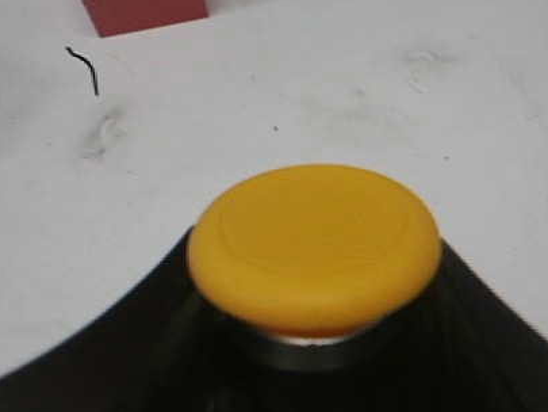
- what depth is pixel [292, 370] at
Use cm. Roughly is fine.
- It's about 9 centimeters away.
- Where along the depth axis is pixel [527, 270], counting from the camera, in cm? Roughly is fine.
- It's roughly 30 centimeters from the lens.
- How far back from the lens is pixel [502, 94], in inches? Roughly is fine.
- Approximately 13 inches.
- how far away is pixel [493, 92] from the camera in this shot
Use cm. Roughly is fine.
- Its depth is about 34 centimeters.
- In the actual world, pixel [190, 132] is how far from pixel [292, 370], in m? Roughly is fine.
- It's about 0.25 meters.
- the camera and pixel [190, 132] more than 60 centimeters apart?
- no
